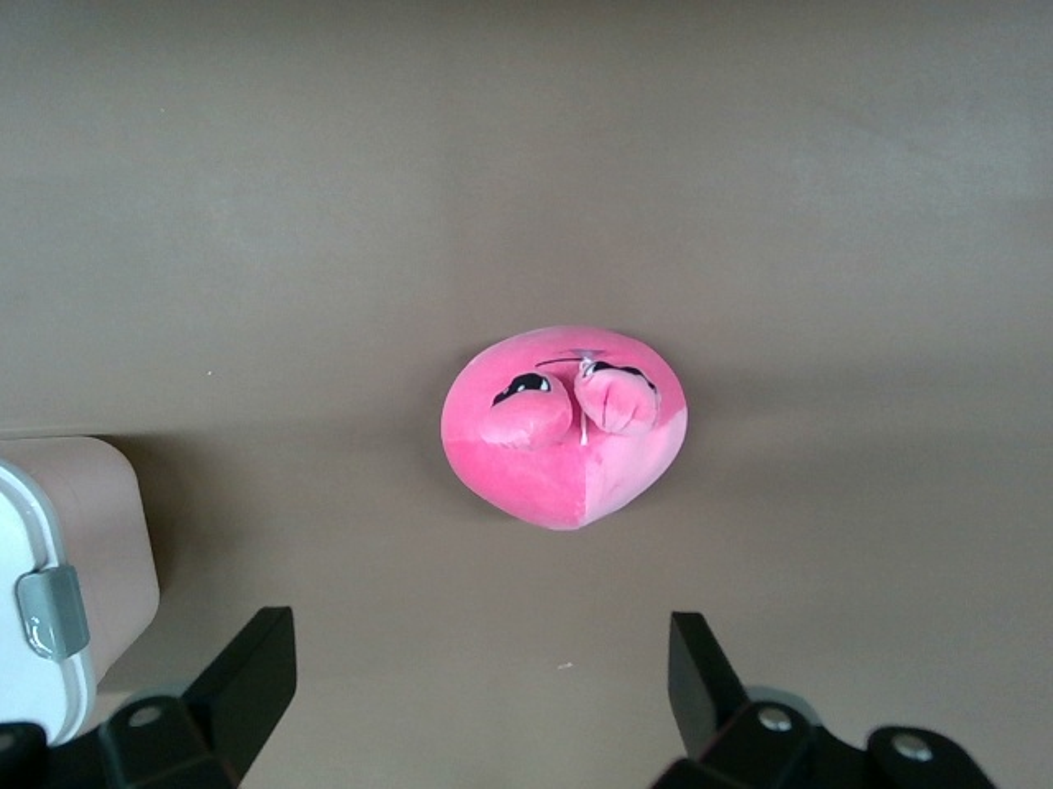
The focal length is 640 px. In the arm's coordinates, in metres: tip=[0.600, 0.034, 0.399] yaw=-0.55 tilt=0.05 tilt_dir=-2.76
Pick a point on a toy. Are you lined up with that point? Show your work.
Toy: pixel (565, 419)
Where the gripper would land: (521, 436)
Error right in the picture ~ 0.027 m
Error up in the picture ~ 0.010 m
Picture right, in the arm's axes = (cos(yaw), sin(yaw)) = (cos(-0.55), sin(-0.55)) = (0.853, -0.523)
Picture up, in the arm's axes = (-sin(yaw), cos(yaw)) = (0.523, 0.853)
Move = error right * picture right + error up * picture up = 0.027 * (0.853, -0.523) + 0.010 * (0.523, 0.853) = (0.028, -0.006) m
New position = tip + move = (0.600, 0.034) + (0.028, -0.006) = (0.628, 0.028) m
Length of the move = sqrt(0.028**2 + (-0.006)**2) = 0.029 m
Lined up (within 0.02 m)? 0.029 >= 0.02, so no
